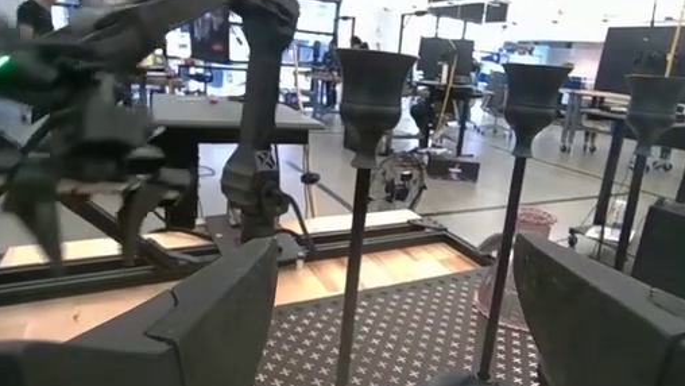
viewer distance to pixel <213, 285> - 0.08 metres
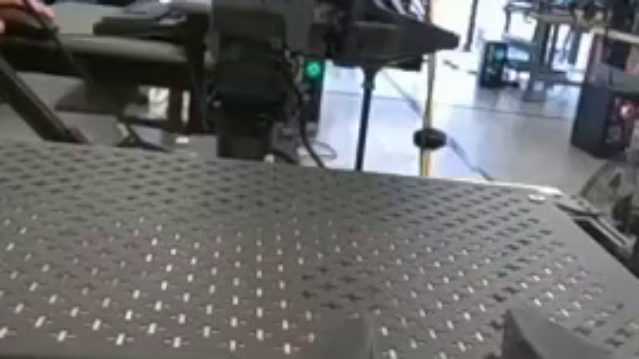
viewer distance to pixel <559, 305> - 0.28 metres
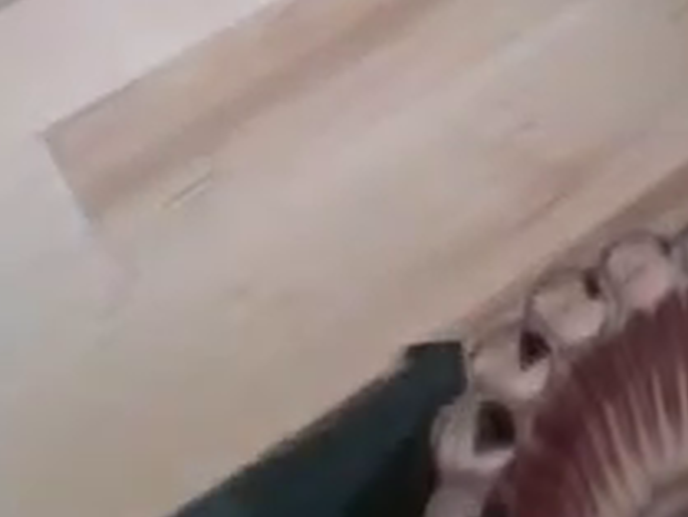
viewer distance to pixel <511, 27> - 0.21 metres
